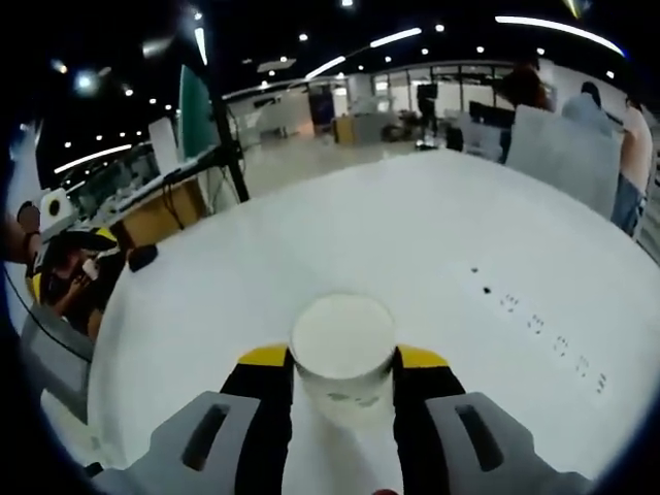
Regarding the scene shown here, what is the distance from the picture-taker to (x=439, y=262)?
0.829ft

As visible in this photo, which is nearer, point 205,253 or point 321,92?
point 205,253

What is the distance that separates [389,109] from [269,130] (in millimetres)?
3358

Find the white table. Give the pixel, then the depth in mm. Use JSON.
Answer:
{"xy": [432, 237], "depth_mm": 297}

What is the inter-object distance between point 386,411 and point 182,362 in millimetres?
213

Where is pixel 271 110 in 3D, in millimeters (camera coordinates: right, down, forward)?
(-1967, -3985, 5071)

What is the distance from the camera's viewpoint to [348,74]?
470.4 cm

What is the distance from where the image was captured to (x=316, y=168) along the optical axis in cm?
374.0

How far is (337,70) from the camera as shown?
462.7cm

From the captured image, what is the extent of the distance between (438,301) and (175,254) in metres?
0.47

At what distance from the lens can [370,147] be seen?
4642 mm

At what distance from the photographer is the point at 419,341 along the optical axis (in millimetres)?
175

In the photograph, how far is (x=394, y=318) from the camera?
20.1 cm

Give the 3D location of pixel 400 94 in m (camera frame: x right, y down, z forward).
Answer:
(1.554, -4.090, 4.488)

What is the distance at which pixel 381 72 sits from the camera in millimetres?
4570

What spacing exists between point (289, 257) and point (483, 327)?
0.26 metres

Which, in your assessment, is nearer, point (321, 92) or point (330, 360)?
point (330, 360)

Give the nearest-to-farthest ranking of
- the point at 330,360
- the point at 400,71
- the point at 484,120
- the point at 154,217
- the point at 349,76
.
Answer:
the point at 330,360
the point at 154,217
the point at 484,120
the point at 400,71
the point at 349,76
